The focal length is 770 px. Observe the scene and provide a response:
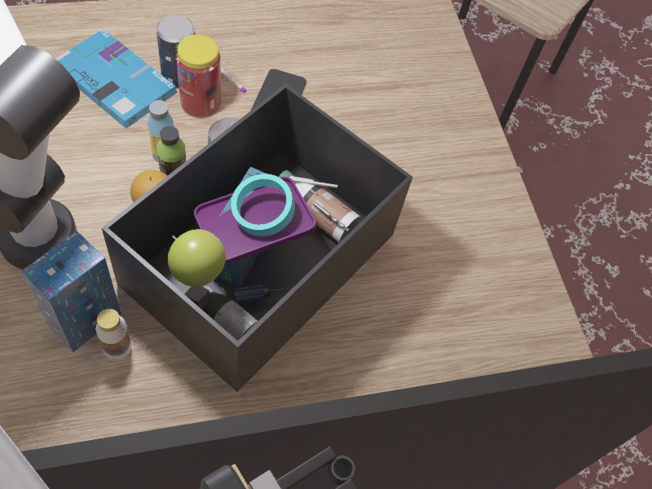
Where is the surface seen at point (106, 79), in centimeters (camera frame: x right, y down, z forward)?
(-39.7, -29.8, 138.8)

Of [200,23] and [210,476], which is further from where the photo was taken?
[200,23]

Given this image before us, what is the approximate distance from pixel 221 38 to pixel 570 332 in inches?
33.38

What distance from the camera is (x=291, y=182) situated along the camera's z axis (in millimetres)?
1206

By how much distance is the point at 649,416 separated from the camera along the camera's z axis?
3.489ft

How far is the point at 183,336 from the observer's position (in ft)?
3.732

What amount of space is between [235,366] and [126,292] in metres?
0.252

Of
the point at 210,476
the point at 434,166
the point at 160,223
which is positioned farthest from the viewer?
the point at 434,166

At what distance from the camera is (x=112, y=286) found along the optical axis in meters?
1.100

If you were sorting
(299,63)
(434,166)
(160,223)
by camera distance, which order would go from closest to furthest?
(160,223)
(434,166)
(299,63)

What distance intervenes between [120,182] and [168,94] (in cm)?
20.1

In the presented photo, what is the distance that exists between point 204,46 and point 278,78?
0.632 feet

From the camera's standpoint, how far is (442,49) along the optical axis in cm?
154.7

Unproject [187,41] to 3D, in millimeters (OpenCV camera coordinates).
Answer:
(-235, -344, 1298)

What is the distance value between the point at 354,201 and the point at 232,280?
25.4cm

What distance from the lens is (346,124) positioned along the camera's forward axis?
1.422m

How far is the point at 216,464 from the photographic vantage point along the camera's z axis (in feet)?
2.707

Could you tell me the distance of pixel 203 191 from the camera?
4.023 ft

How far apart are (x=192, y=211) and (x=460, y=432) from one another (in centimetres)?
56.8

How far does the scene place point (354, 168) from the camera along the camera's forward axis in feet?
4.084

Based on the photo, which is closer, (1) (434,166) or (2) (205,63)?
(2) (205,63)

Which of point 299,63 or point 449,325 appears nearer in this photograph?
point 449,325

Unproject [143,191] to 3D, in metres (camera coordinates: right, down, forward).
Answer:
(-0.293, -0.085, 1.230)
